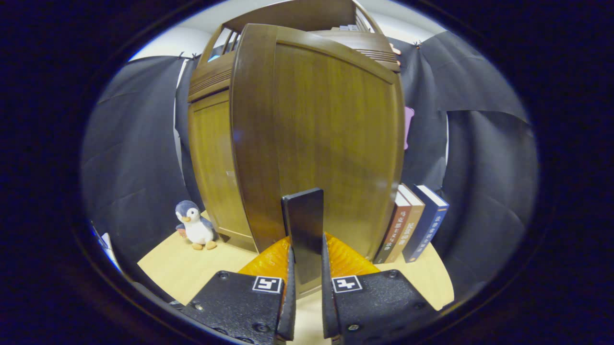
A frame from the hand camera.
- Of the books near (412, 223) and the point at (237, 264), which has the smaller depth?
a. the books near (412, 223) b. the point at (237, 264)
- a
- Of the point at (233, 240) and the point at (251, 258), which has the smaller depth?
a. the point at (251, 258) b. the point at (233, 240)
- a
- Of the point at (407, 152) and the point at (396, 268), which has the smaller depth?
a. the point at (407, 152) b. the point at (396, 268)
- b
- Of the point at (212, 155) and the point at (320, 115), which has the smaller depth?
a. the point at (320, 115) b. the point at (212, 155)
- a
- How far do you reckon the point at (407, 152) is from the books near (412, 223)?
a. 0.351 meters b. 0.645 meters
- b
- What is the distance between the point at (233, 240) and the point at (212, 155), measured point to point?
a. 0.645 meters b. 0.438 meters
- b
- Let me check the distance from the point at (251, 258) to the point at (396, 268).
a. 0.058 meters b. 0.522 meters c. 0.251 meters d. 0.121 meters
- b
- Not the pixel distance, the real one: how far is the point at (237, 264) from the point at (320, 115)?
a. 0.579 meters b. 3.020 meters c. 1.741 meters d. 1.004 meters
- a
